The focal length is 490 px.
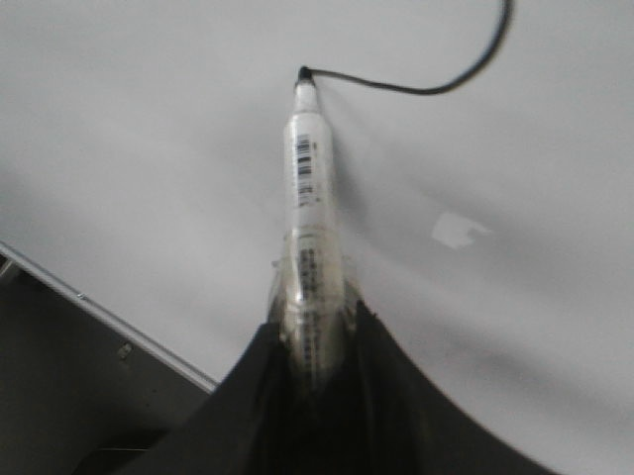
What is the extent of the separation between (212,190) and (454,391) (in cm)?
13.9

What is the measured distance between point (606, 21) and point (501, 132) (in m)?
0.037

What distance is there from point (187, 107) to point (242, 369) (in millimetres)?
142

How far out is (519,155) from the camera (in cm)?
14.5

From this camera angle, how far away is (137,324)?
35.0 cm

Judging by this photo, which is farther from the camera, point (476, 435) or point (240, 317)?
point (240, 317)

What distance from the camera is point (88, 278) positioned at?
349mm

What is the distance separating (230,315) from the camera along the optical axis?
27.6 cm

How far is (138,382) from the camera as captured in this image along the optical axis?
1.048 m

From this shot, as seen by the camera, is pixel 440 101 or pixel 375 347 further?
pixel 440 101

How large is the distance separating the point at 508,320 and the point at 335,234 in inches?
3.25

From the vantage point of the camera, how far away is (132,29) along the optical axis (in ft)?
0.646

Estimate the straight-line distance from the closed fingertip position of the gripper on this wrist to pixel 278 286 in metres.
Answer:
0.024

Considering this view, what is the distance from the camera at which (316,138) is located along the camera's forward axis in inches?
5.91

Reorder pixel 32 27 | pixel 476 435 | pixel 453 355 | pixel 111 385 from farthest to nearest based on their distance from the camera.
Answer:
pixel 111 385 > pixel 32 27 > pixel 453 355 > pixel 476 435

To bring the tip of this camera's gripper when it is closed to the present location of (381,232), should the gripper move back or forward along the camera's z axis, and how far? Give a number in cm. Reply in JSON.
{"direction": "forward", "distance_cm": 6.9}

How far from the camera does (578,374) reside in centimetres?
17.3

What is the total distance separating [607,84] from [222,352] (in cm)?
25.1

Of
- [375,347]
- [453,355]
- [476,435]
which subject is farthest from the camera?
[453,355]

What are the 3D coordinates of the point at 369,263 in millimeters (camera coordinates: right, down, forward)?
(23, 15, 198)

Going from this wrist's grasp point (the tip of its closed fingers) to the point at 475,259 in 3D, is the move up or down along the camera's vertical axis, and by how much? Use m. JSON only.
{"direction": "up", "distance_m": 0.020}

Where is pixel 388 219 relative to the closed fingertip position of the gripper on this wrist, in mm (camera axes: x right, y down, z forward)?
(25, -34, 64)

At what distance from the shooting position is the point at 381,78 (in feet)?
0.506

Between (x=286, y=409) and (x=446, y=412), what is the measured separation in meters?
0.025

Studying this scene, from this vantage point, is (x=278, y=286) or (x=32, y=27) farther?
(x=32, y=27)

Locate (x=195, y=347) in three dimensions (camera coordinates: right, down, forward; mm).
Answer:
(-78, 80, 322)

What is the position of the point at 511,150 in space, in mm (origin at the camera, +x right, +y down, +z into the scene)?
(58, -22, 145)
